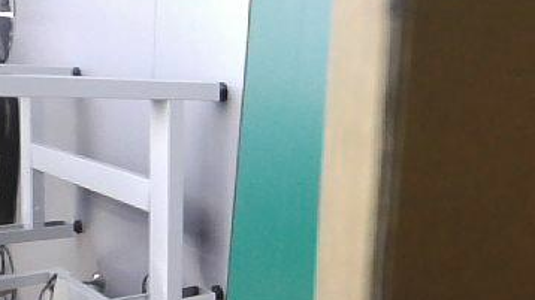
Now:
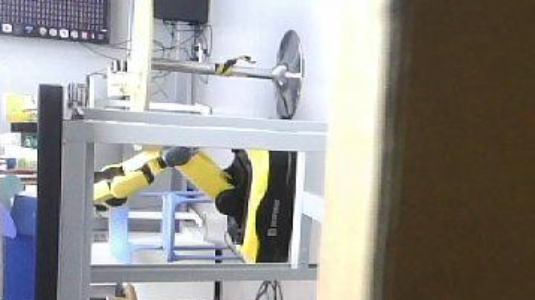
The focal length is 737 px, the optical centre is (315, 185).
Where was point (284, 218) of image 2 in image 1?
[7, 175]
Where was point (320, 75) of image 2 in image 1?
[38, 13]
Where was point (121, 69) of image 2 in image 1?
out of view
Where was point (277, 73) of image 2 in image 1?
out of view
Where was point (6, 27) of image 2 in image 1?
out of view
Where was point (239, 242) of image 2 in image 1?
out of view
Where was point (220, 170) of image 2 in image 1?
out of view
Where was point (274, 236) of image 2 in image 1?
out of view
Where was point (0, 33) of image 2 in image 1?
out of view
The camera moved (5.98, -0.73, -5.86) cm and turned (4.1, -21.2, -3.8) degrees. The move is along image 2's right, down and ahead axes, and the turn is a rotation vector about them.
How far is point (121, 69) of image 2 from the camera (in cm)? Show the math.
In image 1: out of view, so can't triangulate
Depth by eye ≈ 327.6 cm
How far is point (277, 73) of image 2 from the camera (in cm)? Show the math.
In image 1: out of view, so can't triangulate
Depth by eye ≈ 347.0 cm
